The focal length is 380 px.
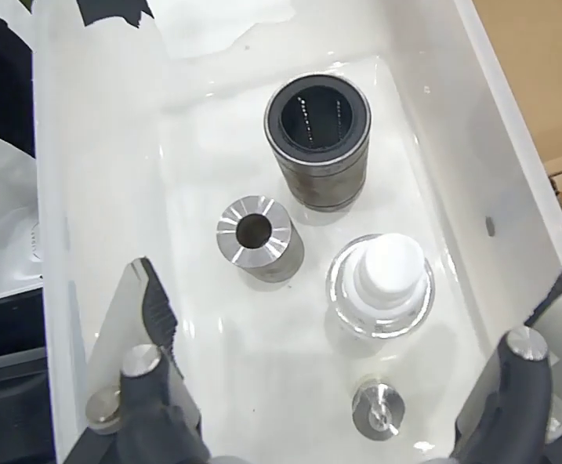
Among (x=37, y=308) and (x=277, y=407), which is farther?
(x=37, y=308)

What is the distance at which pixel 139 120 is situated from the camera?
0.905 ft

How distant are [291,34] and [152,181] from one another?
13.0 centimetres

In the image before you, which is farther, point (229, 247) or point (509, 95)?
point (229, 247)

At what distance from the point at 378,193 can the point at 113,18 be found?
17.3 cm

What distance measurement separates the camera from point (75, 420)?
132mm

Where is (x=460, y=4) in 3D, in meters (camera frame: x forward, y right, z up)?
(0.150, 0.077, 0.100)

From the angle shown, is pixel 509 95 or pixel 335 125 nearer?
pixel 509 95

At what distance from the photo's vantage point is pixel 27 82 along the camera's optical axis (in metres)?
0.577

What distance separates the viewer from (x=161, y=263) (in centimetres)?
24.6

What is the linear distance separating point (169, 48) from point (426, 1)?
14.8 cm

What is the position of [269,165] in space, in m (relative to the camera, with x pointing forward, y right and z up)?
(0.254, -0.008, 0.044)

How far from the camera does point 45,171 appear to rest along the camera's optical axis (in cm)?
16.6

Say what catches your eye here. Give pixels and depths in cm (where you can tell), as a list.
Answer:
- clear plastic bin [488, 99]
- small silver pin [378, 407]: 16.5 cm
- dark cylindrical bearing [317, 143]

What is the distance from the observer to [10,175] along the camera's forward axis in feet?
3.316

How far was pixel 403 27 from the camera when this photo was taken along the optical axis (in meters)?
0.218

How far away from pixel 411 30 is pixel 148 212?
0.196 m

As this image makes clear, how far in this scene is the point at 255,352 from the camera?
22.6 cm
